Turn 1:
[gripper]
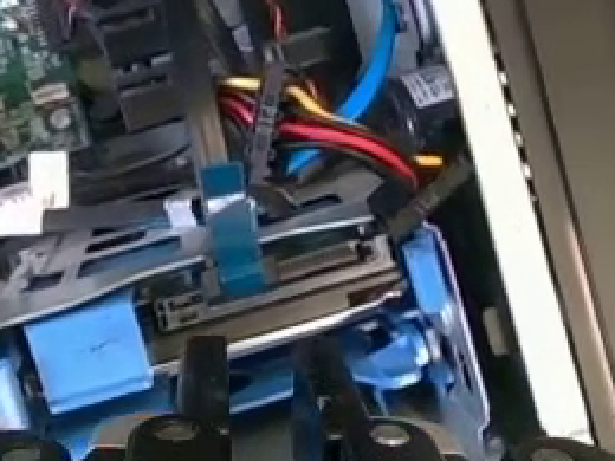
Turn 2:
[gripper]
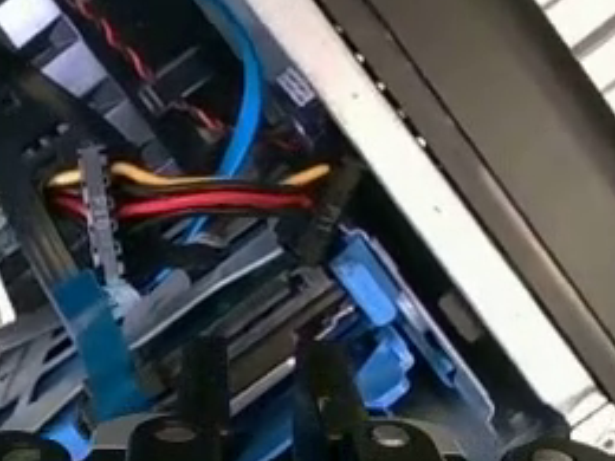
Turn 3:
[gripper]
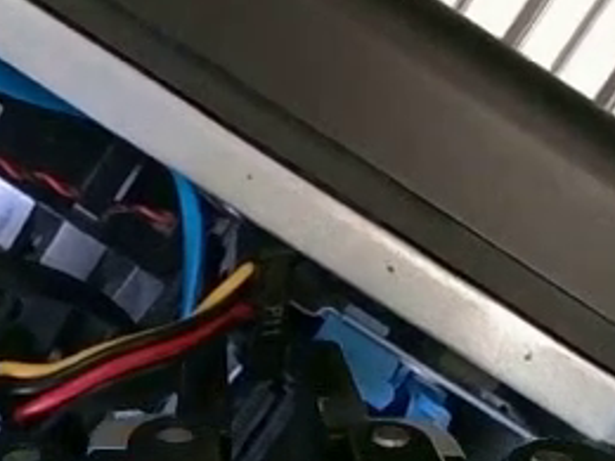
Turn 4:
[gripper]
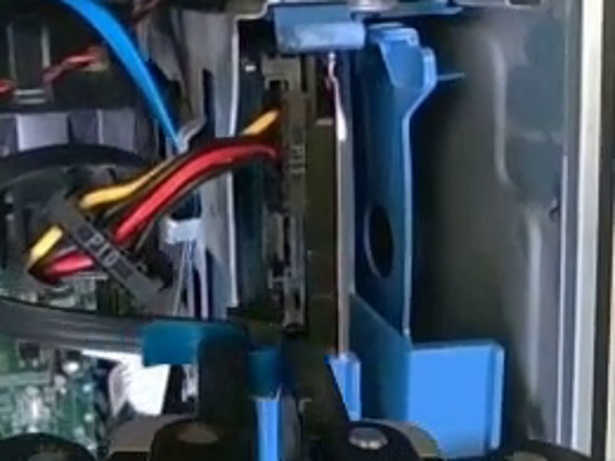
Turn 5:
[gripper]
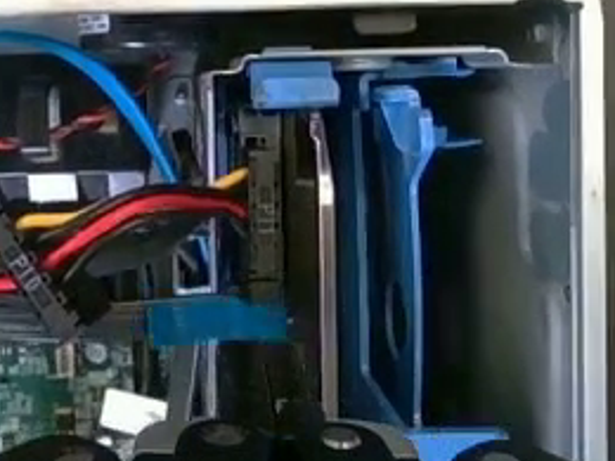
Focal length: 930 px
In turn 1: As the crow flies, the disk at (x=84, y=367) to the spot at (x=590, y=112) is 13.1 cm.
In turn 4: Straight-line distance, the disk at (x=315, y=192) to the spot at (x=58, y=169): 7.1 cm.
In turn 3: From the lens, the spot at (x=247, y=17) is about 15.1 cm away.
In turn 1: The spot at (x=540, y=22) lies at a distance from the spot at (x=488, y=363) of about 9.3 cm.
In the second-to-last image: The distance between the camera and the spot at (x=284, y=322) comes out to 20.4 cm.
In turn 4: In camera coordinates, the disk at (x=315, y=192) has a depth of 19.7 cm.
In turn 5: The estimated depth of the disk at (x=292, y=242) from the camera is 18.9 cm.
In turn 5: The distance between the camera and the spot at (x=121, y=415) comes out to 26.9 cm.
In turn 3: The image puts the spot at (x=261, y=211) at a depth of 15.8 cm.
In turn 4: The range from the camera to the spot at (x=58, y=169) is 22.7 cm.
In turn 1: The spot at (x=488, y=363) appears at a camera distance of 25.7 cm.
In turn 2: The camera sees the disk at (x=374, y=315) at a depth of 20.6 cm.
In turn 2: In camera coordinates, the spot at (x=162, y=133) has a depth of 24.8 cm.
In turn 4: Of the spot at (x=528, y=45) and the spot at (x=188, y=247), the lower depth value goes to the spot at (x=528, y=45).
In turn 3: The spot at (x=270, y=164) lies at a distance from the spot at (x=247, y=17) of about 2.5 cm.
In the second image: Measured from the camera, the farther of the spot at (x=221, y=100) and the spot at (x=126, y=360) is the spot at (x=221, y=100).
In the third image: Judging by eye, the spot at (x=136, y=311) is 23.7 cm from the camera.
